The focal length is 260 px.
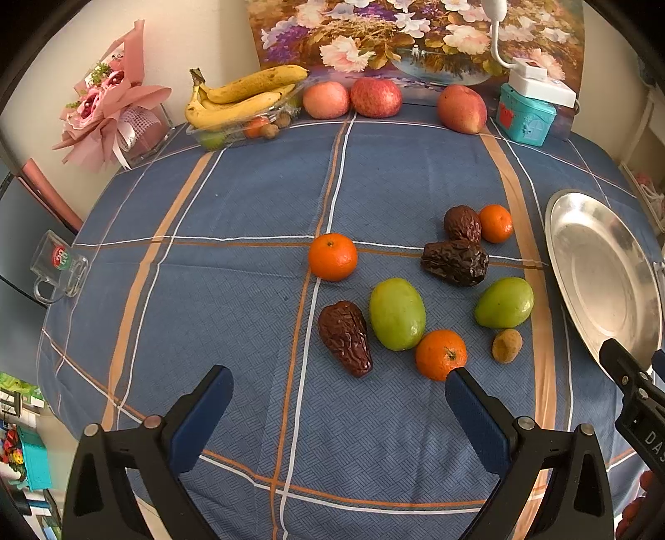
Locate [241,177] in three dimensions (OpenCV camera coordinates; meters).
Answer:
(-0.123, -0.147, 0.290)

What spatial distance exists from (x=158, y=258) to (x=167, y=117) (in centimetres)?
46.6

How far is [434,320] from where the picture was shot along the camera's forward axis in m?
0.186

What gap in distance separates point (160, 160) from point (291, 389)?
1.679 ft

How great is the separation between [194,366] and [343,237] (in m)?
0.170

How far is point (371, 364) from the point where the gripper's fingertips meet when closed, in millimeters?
50

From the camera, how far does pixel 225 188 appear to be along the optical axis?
286 mm

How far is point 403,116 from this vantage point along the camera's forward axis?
31.3 cm

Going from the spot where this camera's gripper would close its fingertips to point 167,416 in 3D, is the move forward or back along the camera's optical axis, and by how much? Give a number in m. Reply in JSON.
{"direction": "back", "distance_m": 0.067}

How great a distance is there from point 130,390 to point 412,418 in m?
0.273

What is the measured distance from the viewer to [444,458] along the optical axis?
0.142 meters

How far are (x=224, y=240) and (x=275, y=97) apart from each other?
0.755ft

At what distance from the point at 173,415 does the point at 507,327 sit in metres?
0.204

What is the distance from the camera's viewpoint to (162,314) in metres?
0.221

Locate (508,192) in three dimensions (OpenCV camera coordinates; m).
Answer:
(0.193, -0.111, 0.223)

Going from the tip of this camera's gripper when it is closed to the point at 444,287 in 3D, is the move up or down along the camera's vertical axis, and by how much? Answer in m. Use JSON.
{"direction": "up", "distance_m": 0.038}

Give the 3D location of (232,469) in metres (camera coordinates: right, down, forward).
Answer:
(-0.082, 0.140, 0.153)

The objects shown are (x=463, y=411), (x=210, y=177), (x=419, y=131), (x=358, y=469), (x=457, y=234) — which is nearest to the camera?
(x=463, y=411)

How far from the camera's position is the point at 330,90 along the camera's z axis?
0.287 m

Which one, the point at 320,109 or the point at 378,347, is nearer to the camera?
the point at 378,347

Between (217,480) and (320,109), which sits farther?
(320,109)

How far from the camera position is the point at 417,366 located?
16.1 centimetres

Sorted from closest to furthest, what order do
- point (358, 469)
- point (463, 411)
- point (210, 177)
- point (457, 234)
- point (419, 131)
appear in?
point (463, 411) → point (358, 469) → point (457, 234) → point (419, 131) → point (210, 177)

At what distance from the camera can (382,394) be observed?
0.555 feet

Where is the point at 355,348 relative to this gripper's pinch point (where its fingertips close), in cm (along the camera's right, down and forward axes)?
(1.3, 0.3, 3.7)

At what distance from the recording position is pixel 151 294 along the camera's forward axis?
0.234 m
